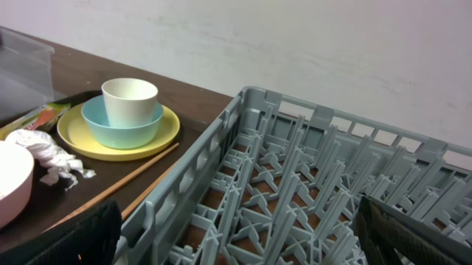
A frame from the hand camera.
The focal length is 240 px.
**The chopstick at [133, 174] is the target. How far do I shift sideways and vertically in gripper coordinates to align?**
13.7 cm to the left; 11.6 cm down.

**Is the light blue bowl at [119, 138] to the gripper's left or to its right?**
Left.

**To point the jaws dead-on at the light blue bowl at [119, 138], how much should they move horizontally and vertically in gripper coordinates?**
16.7 cm to the left; 8.1 cm down.

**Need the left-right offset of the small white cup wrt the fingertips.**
16.2 cm to the left.

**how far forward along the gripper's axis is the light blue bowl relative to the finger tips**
About 23.6 cm.

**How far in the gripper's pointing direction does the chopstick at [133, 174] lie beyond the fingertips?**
About 19.8 cm.

